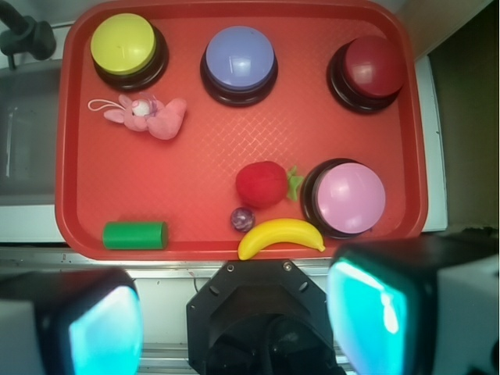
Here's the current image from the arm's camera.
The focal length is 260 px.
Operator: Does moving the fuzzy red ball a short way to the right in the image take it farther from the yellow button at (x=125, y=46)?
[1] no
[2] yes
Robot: [2]
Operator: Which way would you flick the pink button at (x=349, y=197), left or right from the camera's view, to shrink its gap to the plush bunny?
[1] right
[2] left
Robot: [2]
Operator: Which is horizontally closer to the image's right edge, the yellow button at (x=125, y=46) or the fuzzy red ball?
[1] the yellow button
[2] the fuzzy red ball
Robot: [2]
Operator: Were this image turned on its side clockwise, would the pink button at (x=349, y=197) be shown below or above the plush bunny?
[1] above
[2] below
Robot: [2]
